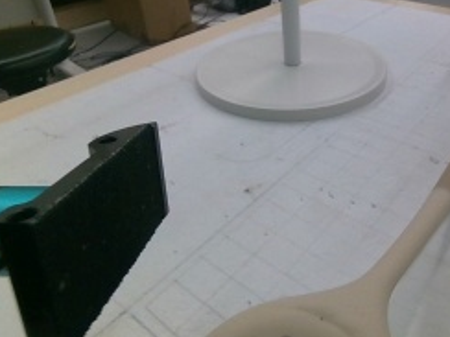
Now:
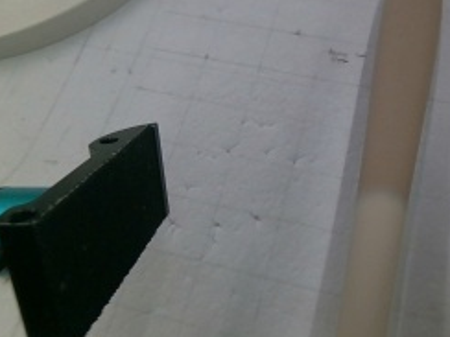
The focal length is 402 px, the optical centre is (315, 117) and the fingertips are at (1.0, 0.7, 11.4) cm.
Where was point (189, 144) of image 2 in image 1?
[347, 171]
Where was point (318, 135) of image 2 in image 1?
[415, 185]
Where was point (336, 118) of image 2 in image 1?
[426, 181]
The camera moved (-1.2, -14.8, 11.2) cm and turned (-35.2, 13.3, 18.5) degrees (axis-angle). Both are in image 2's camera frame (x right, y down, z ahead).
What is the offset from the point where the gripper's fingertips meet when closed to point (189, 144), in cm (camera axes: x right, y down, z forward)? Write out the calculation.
Match in image 1: (347, 171)
Lens distortion: small
Without the rotation = (347, 171) rotated by (35.2, -13.3, -18.5) degrees = (223, -88)
Parallax in y = -88 − 144 = -232 px
Pixels from centre = -88 − 117 = -205 px
Depth = (focal length × move down − pixels from centre × move ahead) / parallax = (402 × (-14.8) − (-205) × 11.2) / (-232) = (-5949.6 − (-2296)) / (-232) = -3653.6 / (-232) = 15.7 cm
Right of the camera = (x − centre x) × depth / focal length = (189 − 315) × 15.7 / 402 = -4.9 cm
Down from the camera = (y − centre y) × depth / focal length = (144 − 117) × 15.7 / 402 = 1.1 cm
Offset = (right, down, depth) − fingertips = (-4.9, 1.1, 15.7) − (1.0, 0.7, 11.4) = (-5.9, 0.4, 4.3) cm
Between the fingers? no
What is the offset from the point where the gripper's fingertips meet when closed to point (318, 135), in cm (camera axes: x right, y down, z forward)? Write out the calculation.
Match in image 1: (415, 185)
Lens distortion: small
Without the rotation = (415, 185) rotated by (35.2, -13.3, -18.5) degrees = (298, -94)
Parallax in y = -94 − 135 = -229 px
Pixels from centre = -94 − 117 = -211 px
Depth = (focal length × move down − pixels from centre × move ahead) / parallax = (402 × (-14.8) − (-211) × 11.2) / (-229) = (-5949.6 − (-2363.2)) / (-229) = -3586.4 / (-229) = 15.7 cm
Right of the camera = (x − centre x) × depth / focal length = (318 − 315) × 15.7 / 402 = 0.1 cm
Down from the camera = (y − centre y) × depth / focal length = (135 − 117) × 15.7 / 402 = 0.7 cm
Offset = (right, down, depth) − fingertips = (0.1, 0.7, 15.7) − (1.0, 0.7, 11.4) = (-0.9, 0.0, 4.3) cm
Between the fingers? no
